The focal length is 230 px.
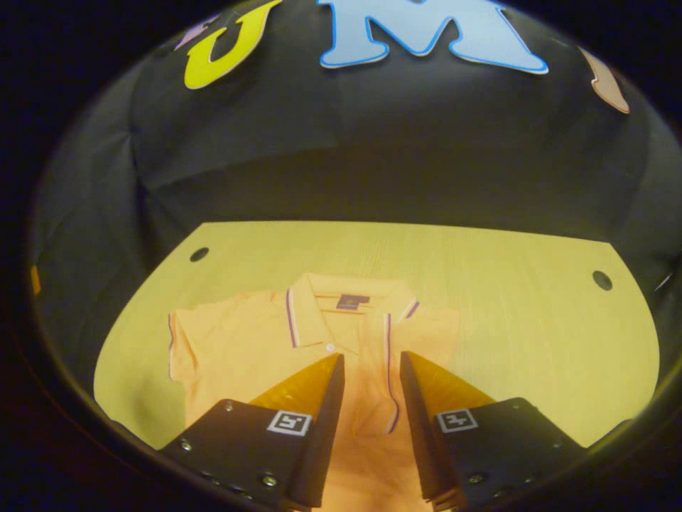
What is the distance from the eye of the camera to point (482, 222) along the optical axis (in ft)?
1.30

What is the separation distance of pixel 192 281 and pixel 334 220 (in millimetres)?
343

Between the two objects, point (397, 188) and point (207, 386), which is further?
point (397, 188)

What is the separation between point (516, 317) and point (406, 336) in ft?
0.52

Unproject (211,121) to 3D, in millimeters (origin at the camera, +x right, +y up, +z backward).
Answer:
(-327, 363, -390)

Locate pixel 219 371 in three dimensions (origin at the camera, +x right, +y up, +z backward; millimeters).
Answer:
(-158, -159, -223)

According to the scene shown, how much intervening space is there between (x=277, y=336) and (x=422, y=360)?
0.20 meters

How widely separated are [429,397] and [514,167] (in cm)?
42.3

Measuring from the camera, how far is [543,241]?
0.34 meters

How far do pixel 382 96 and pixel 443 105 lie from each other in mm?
100

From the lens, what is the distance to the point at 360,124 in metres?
0.33

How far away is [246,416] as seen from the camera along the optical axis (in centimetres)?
6.5

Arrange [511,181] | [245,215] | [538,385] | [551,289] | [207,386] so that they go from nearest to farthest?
[538,385], [207,386], [551,289], [511,181], [245,215]

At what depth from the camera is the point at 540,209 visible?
0.32 m

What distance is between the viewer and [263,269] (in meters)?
0.39

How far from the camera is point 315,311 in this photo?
29.4 centimetres

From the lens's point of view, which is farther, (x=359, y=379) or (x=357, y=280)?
(x=357, y=280)

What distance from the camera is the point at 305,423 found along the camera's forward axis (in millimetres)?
65

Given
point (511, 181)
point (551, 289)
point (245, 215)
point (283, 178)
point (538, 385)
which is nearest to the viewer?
point (538, 385)

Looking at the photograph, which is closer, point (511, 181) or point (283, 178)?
point (511, 181)

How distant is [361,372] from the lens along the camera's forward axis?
0.685 ft

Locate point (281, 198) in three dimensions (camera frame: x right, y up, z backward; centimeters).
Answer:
(-13.7, 14.8, -49.3)

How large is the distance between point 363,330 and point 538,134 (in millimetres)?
457
